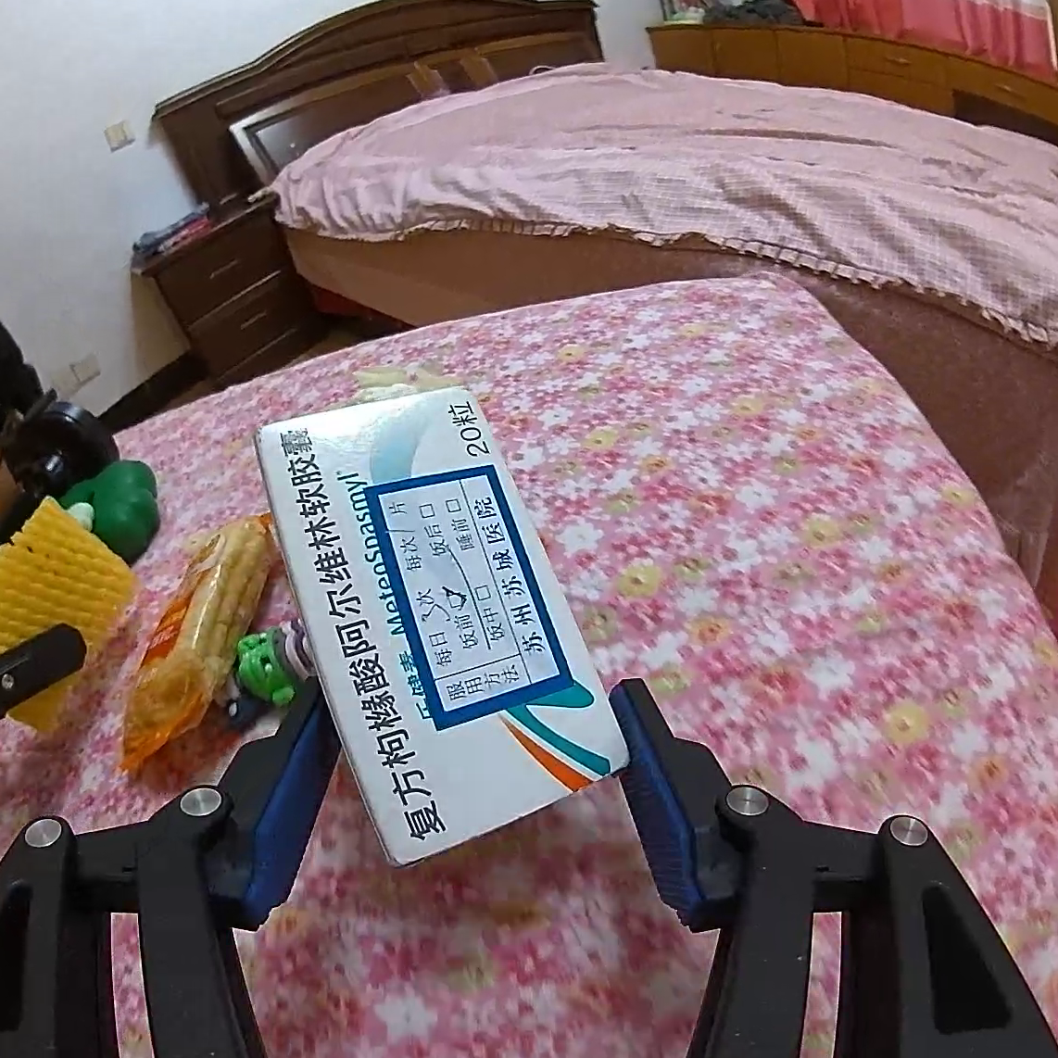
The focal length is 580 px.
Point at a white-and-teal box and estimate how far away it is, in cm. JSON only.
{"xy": [470, 708], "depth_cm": 9.8}
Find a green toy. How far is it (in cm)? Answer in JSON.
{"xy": [119, 495], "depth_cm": 25.2}
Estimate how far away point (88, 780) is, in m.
0.163
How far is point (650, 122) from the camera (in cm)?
101.7
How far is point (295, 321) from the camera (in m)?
1.618
